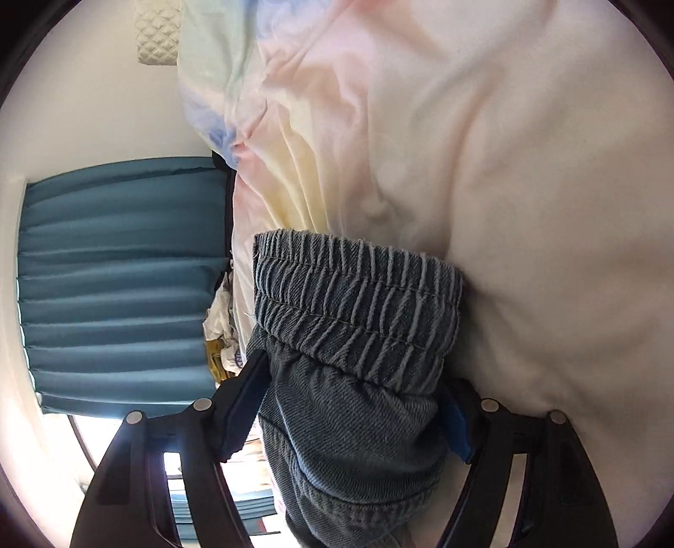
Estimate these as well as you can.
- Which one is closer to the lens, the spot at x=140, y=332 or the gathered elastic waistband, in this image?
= gathered elastic waistband
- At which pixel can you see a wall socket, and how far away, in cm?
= no wall socket in view
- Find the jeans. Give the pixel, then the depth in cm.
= x=357, y=379, 8 centimetres
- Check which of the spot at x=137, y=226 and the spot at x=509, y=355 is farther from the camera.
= spot at x=137, y=226
